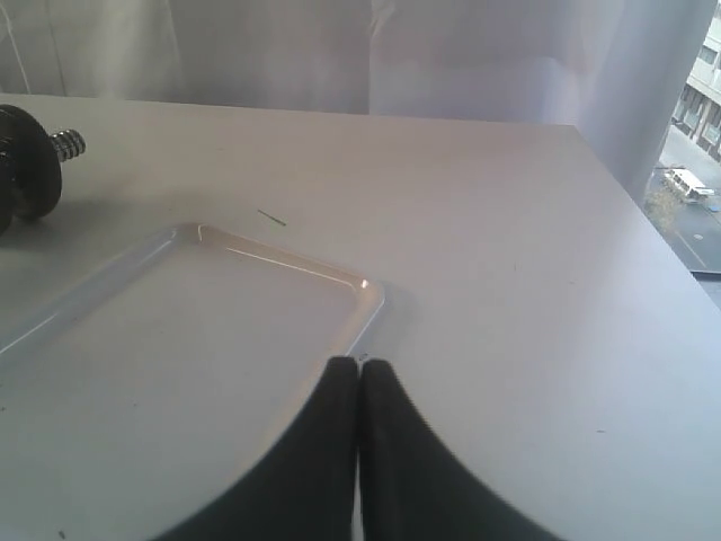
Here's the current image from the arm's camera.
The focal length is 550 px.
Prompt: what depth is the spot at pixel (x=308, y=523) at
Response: 6.0 cm.

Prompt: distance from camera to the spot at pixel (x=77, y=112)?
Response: 68.3 cm.

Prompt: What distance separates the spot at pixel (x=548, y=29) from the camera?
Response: 62.7 cm.

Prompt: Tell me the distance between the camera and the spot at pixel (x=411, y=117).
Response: 69.9 cm.

